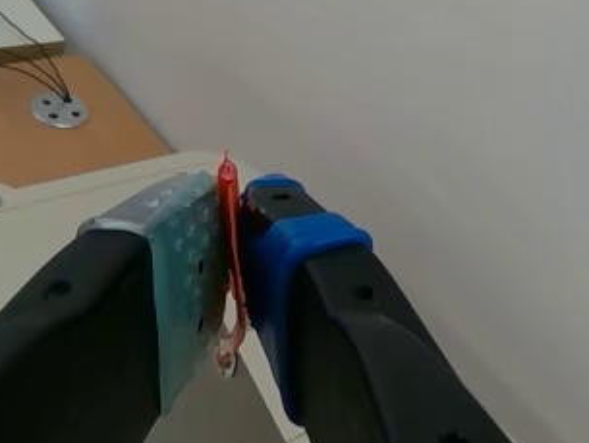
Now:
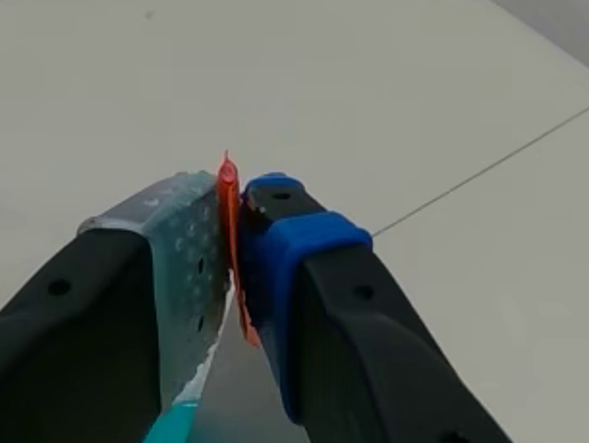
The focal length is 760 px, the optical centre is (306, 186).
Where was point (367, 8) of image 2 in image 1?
hidden
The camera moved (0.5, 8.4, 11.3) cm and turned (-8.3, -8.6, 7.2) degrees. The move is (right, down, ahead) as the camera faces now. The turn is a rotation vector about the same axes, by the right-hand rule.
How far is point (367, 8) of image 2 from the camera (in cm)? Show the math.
Match in image 1: hidden, so can't triangulate
Depth: about 48.2 cm
